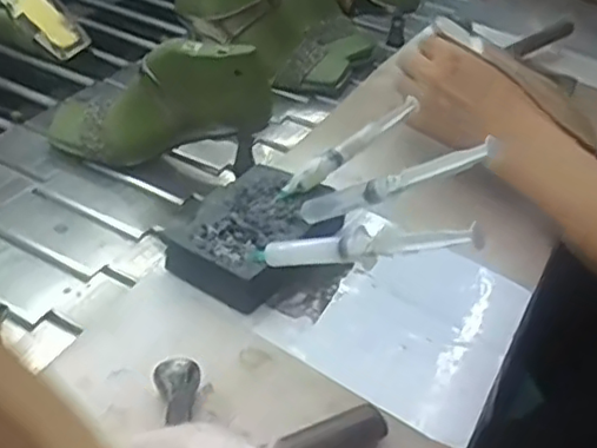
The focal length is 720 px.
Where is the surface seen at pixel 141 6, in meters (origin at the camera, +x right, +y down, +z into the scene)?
(-0.226, -0.314, 1.042)

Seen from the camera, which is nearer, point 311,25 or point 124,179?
point 124,179

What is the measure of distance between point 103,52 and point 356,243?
0.622m

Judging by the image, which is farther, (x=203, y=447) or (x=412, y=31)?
(x=412, y=31)

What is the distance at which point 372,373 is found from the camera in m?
0.475

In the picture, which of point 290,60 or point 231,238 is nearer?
point 231,238

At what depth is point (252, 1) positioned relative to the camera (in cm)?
86.9

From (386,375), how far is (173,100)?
35.3cm

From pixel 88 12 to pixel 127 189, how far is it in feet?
1.410

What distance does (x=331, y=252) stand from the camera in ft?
1.511

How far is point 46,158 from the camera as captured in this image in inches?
28.48

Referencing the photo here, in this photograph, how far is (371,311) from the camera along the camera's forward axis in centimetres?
52.2

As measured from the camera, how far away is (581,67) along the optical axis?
912 mm

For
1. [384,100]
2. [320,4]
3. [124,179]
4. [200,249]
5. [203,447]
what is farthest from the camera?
[320,4]

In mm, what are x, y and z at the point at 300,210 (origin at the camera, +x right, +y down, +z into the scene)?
(2, -10, 533)

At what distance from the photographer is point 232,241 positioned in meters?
0.519

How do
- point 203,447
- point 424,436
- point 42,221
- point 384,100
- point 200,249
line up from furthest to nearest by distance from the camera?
1. point 384,100
2. point 42,221
3. point 200,249
4. point 424,436
5. point 203,447

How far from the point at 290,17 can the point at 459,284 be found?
18.19 inches

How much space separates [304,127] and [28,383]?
64.1cm

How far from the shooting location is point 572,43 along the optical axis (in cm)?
90.6

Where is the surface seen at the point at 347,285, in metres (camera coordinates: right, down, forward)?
(0.037, 0.046, 0.538)

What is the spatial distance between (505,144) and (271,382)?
0.287 metres

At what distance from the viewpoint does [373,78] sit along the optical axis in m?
0.813
